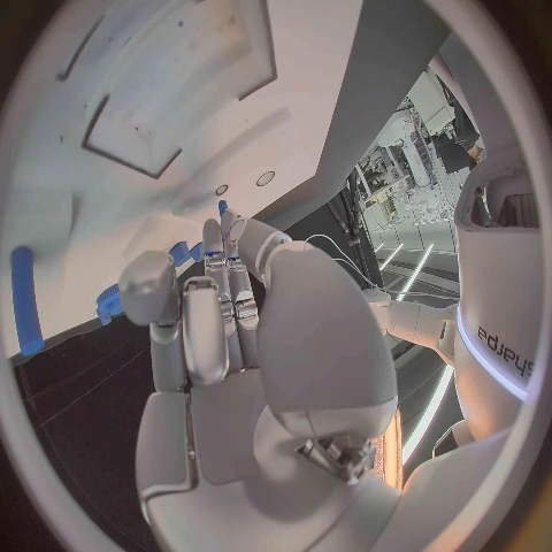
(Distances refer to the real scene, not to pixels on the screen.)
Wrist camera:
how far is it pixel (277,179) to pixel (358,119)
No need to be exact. About 0.12m.
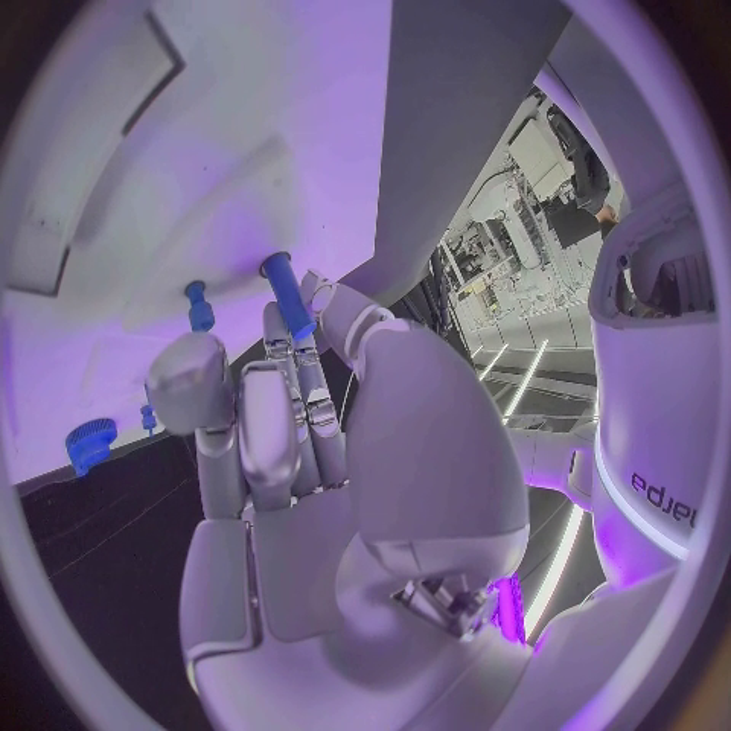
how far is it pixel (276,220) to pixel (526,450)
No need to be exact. About 0.46m.
